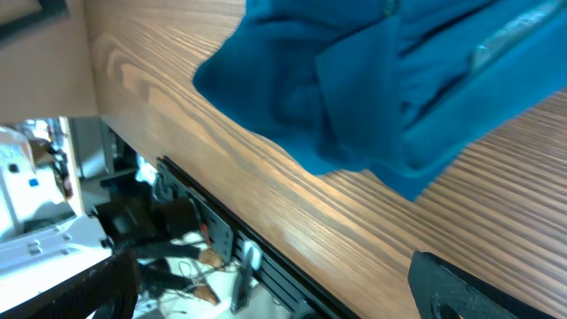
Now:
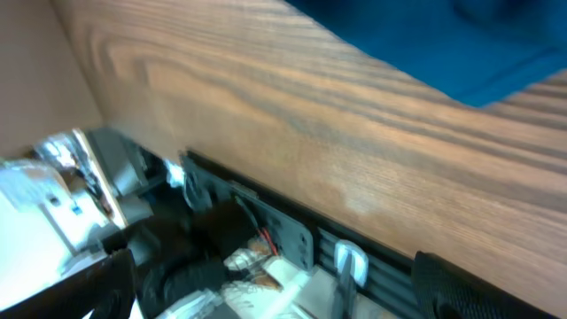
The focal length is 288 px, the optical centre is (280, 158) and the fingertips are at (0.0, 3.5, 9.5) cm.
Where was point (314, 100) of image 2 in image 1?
[249, 149]
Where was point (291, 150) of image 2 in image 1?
[233, 175]
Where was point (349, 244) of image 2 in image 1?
[253, 242]
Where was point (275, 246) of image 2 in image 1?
[209, 238]
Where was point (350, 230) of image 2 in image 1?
[256, 234]
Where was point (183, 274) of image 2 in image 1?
[143, 247]
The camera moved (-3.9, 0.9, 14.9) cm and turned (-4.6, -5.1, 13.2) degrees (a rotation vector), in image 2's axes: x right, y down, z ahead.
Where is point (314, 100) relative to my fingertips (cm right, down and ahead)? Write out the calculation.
Match in image 1: (249, 149)
Lens distortion: small
With the camera's turn undone = (249, 149) rotated by (4.6, 5.1, -13.2) degrees = (271, 130)
Disparity in x = 271 - 314 = -43 px
Pixels from centre = 271 - 280 = -9 px
Depth = (focal length * move right - pixels from centre * move ahead) / disparity = (288 * (-3.9) - (-9) * 14.9) / (-43) = (-1123.2 - (-134.1)) / (-43) = -989.1 / (-43) = 23.0 cm
Right of the camera = (x - centre x) * depth / focal length = (314 - 280) * 23.0 / 288 = 2.7 cm
Down from the camera = (y - centre y) * depth / focal length = (100 - 158) * 23.0 / 288 = -4.6 cm
From the fingertips = (right, down, depth) - fingertips = (2.7, -4.6, 23.0) - (0.0, 3.5, 9.5) = (2.7, -8.1, 13.5) cm
If I closed now, would that point be between the fingertips? no
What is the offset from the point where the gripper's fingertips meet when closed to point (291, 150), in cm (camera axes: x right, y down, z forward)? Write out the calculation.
Match in image 1: (233, 175)
Lens distortion: small
With the camera's turn undone = (233, 175) rotated by (4.6, 5.1, -13.2) degrees = (261, 159)
Disparity in x = 261 - 291 = -30 px
Pixels from centre = 261 - 280 = -19 px
Depth = (focal length * move right - pixels from centre * move ahead) / disparity = (288 * (-3.9) - (-19) * 14.9) / (-30) = (-1123.2 - (-283.1)) / (-30) = -840.1 / (-30) = 28.0 cm
Right of the camera = (x - centre x) * depth / focal length = (291 - 280) * 28.0 / 288 = 1.1 cm
Down from the camera = (y - centre y) * depth / focal length = (150 - 158) * 28.0 / 288 = -0.8 cm
From the fingertips = (right, down, depth) - fingertips = (1.1, -0.8, 28.0) - (0.0, 3.5, 9.5) = (1.1, -4.3, 18.5) cm
If I closed now, would that point be between the fingertips? no
